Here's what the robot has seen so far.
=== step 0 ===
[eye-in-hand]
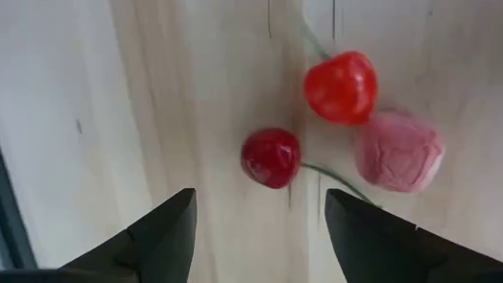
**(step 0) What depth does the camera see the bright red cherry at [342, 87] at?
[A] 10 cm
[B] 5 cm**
[A]

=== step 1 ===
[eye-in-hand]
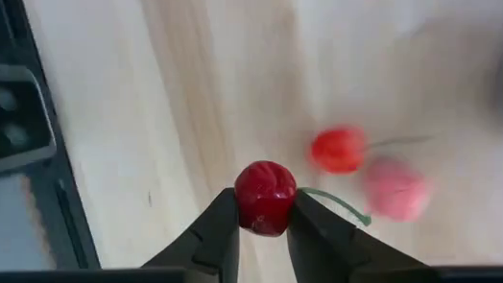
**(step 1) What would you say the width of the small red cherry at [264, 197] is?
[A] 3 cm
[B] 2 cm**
[B]

